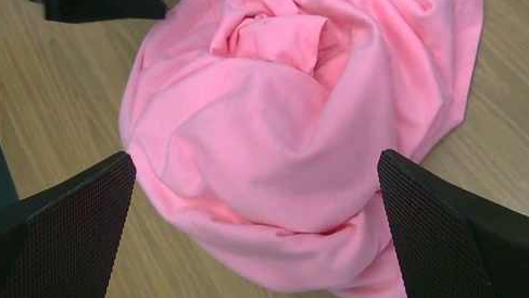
How far in front of the end effector tip, along its axis, is the pink cloth near column 271, row 91?
A: 0.066 metres
B: 0.099 metres
Answer:
B
How far do I shift left or right to line up with the pink cloth near column 271, row 91?
Answer:
0.007 metres right.
